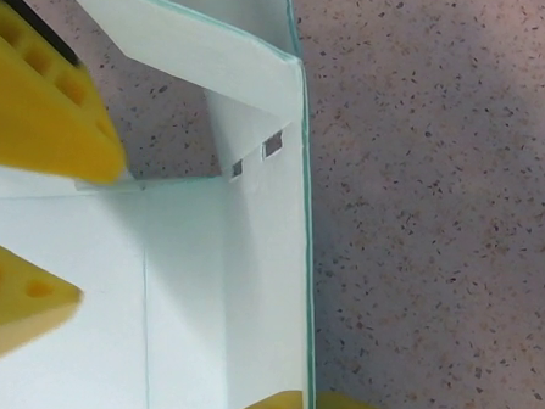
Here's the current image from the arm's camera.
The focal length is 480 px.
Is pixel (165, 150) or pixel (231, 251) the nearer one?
Pixel (231, 251).
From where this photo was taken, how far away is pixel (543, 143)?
0.238 meters.
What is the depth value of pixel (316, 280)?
0.235 meters.
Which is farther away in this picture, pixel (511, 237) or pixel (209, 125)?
Pixel (209, 125).
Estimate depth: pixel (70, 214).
0.246 meters.
